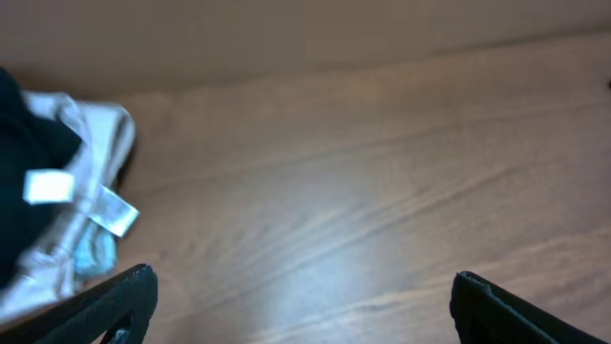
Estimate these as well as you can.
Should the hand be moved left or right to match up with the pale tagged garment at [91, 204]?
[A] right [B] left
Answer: B
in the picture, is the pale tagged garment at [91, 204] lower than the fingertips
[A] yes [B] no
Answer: B
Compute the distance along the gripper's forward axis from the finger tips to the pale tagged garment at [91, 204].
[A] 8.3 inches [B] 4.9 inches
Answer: A
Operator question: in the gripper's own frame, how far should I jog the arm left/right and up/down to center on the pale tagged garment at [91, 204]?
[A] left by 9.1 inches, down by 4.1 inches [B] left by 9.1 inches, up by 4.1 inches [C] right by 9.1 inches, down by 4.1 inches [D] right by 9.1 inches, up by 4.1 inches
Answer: A
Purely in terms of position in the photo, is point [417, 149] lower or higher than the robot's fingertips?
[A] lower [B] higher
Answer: B
